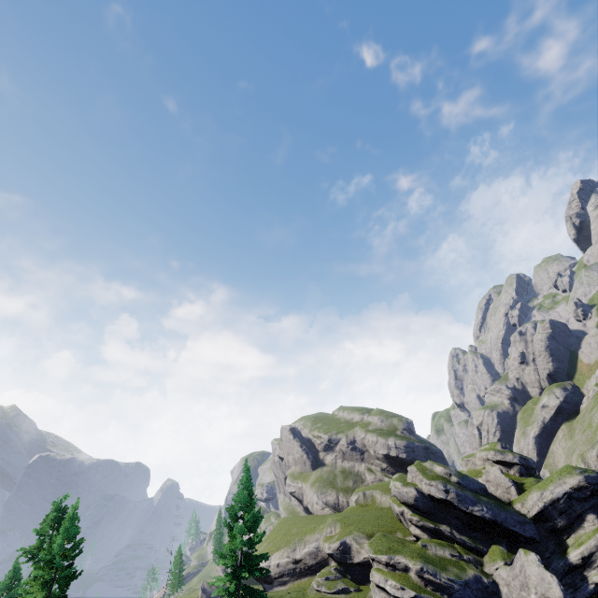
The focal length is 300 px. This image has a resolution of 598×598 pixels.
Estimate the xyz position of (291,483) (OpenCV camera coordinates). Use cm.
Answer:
(-200, 4637, 7512)

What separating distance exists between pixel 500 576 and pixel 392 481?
15887 mm

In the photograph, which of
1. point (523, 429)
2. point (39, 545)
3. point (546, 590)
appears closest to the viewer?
point (39, 545)

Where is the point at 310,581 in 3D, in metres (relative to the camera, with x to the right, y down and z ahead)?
(1.82, 44.13, 46.69)

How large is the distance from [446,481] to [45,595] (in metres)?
47.9

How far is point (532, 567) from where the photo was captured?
3466 centimetres

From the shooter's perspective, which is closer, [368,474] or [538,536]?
[538,536]

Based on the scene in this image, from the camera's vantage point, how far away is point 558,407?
73188 millimetres

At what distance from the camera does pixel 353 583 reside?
4272cm

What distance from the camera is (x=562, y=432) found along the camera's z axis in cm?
6994

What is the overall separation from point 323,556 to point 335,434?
30.5 m

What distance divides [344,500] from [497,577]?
32.4 meters

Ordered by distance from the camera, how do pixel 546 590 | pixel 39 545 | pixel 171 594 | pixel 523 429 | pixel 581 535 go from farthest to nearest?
pixel 523 429, pixel 171 594, pixel 581 535, pixel 546 590, pixel 39 545

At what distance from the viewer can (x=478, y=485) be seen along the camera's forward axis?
151 feet

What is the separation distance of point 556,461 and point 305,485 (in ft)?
186

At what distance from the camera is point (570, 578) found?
37.5 m

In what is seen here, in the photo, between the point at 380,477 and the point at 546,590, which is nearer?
the point at 546,590

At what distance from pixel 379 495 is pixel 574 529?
28.4 meters

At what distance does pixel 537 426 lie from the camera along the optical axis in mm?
72688

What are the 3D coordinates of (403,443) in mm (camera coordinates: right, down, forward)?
(23672, 32801, 67938)

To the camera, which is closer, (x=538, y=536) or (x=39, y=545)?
(x=39, y=545)

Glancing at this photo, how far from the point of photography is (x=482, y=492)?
45.3 m

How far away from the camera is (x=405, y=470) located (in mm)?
68312
